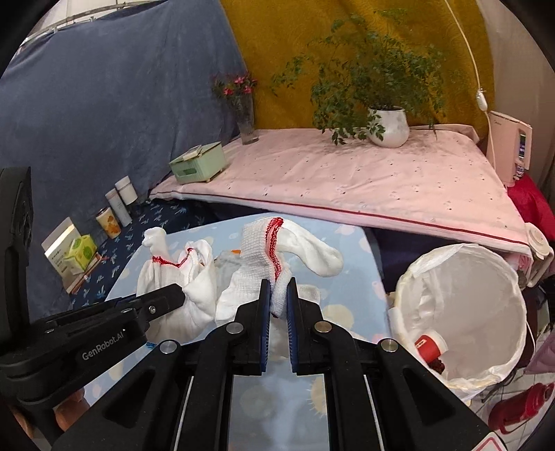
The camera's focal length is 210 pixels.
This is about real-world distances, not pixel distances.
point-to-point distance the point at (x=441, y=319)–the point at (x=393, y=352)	457 mm
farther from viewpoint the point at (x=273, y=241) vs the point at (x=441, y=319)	the point at (x=441, y=319)
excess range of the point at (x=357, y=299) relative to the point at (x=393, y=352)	231 mm
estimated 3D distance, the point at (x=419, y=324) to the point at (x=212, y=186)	712 mm
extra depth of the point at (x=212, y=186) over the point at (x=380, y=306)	397 mm
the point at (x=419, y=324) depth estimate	385 mm
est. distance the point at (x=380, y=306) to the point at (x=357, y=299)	37 mm
